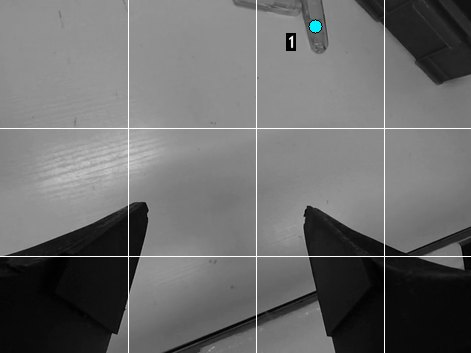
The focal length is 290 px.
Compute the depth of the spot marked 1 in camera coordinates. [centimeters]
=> approx. 34.7 cm
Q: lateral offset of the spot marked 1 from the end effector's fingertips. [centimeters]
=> right by 10.0 cm
